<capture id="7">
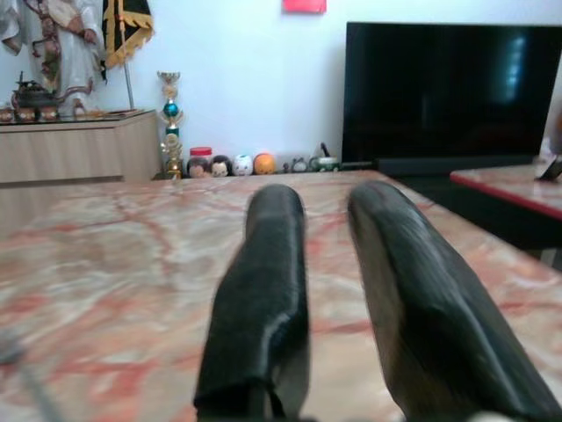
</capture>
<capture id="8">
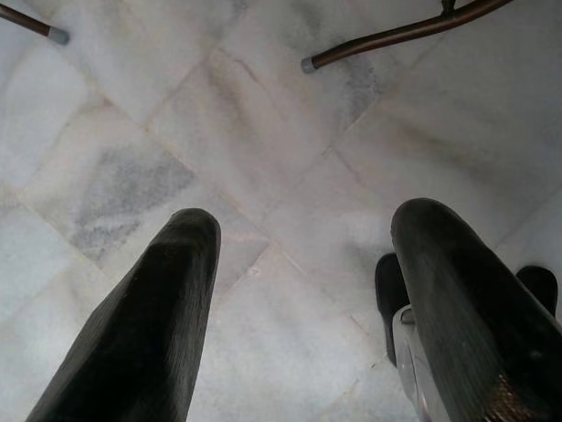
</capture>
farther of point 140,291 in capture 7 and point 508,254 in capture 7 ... point 508,254 in capture 7
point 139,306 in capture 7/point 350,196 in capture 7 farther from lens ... point 139,306 in capture 7
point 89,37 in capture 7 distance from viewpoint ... 1228 millimetres
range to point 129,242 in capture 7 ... 600 millimetres
